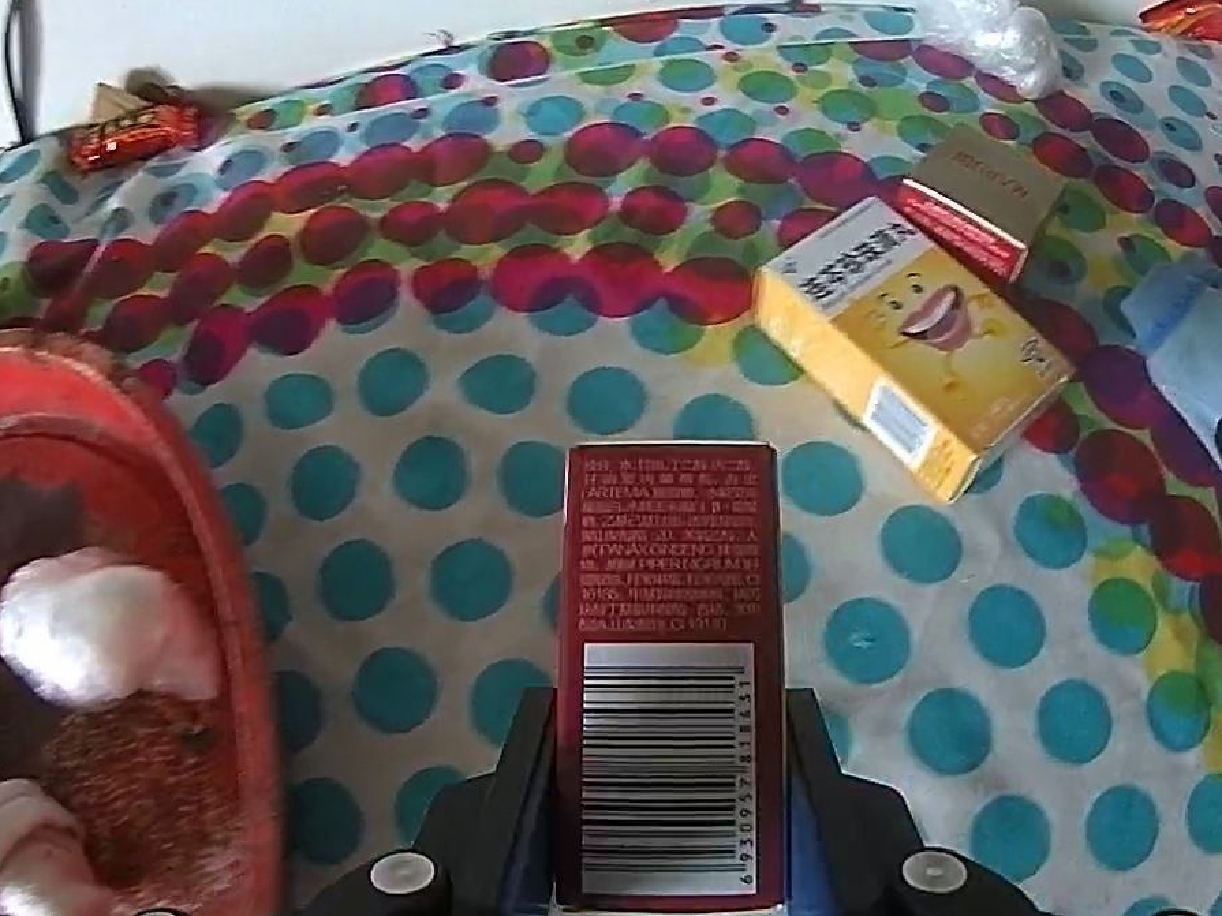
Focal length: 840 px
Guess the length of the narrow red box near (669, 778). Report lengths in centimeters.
5.8 cm.
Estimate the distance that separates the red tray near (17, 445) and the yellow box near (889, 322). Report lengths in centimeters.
31.3 cm.
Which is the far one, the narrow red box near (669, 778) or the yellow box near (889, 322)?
The yellow box.
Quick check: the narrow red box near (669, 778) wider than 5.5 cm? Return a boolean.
False
